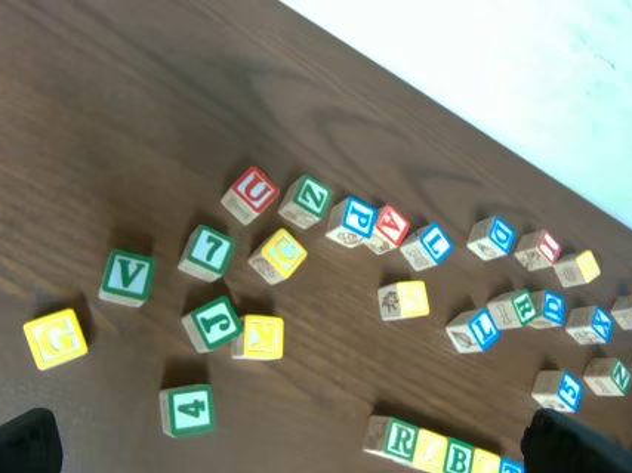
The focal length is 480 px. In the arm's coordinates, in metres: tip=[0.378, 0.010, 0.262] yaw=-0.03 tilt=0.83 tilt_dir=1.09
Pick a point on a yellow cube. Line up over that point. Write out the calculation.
Yellow cube: at (52, 331)
Spot straight below the gripper: (116, 408)
Offset right in the picture ≈ -0.046 m
Offset up in the picture ≈ 0.047 m
Picture right, in the arm's axes = (cos(yaw), sin(yaw)) = (cos(-0.03), sin(-0.03)) = (1.000, -0.030)
Picture up, in the arm's axes = (-sin(yaw), cos(yaw)) = (0.030, 1.000)
Move = offset right × picture right + offset up × picture up = -0.046 × (1.000, -0.030) + 0.047 × (0.030, 1.000) = (-0.045, 0.048) m
New position = tip + move = (0.378, 0.010) + (-0.045, 0.048) = (0.333, 0.058) m
Distance to move = √((-0.045)² + 0.048²) = 0.066 m
Lined up already (within 0.02 m)? 0.066 ≥ 0.02, so no
